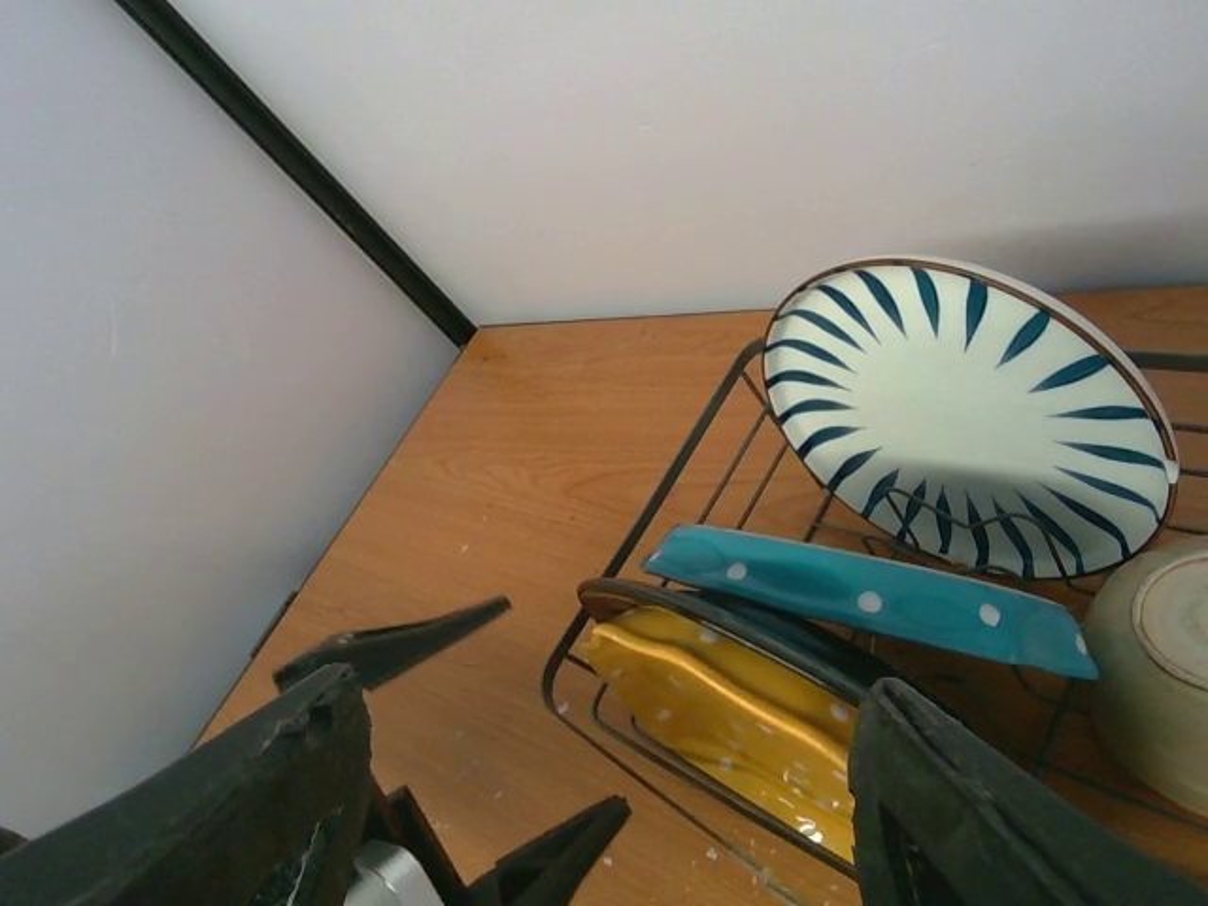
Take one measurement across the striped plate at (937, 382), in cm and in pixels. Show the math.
Real span ≈ 19.5 cm
Edge pixels: (773, 323), (1171, 509)
Apparent span = √((1171 − 773)² + (509 − 323)²) = 439 px
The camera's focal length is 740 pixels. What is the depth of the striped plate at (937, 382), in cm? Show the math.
Depth = focal length × real span ÷ apparent span = 740 × 19.5 ÷ 439 = 32.9 cm
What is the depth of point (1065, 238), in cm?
47.4
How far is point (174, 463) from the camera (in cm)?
78.0
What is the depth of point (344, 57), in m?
0.661
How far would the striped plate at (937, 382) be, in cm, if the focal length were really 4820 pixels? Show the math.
Depth = focal length × real span ÷ apparent span = 4820 × 19.5 ÷ 439 = 214.1 cm
